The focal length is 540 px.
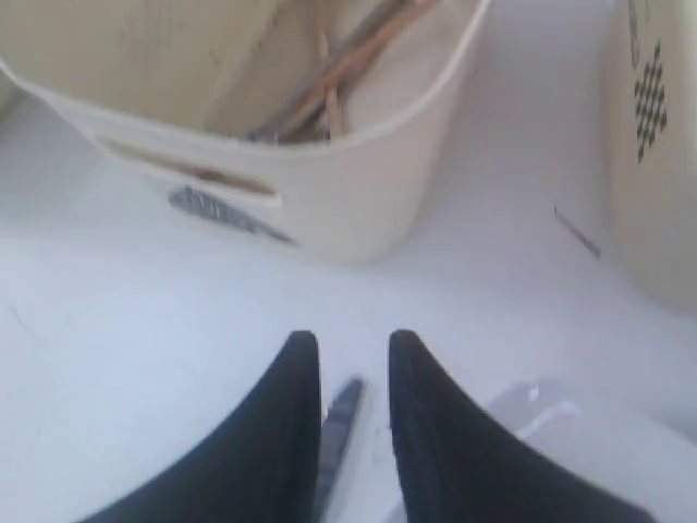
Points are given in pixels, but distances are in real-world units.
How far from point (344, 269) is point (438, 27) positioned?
17.8 centimetres

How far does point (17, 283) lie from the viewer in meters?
0.30

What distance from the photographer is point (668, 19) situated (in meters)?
0.23

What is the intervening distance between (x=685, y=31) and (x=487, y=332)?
0.15m

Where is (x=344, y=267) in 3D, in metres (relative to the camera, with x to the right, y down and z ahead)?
(-0.001, 0.015, 0.289)

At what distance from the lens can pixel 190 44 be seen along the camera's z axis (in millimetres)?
300

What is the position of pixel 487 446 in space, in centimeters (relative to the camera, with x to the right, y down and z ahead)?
(2.0, 3.0, 7.8)

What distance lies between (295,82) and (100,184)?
13.3 cm

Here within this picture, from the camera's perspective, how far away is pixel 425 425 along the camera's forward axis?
0.273 ft

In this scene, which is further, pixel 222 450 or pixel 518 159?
pixel 518 159

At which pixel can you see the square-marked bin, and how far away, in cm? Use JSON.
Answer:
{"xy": [658, 196], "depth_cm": 22.7}

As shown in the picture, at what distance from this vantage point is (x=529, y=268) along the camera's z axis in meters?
0.28

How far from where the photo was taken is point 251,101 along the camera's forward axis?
0.33 meters

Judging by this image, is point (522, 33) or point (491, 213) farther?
point (522, 33)

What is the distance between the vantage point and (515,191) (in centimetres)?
30.3

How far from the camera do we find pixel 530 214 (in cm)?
29.6

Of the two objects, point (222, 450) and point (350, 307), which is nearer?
point (222, 450)

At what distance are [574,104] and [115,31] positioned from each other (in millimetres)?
255
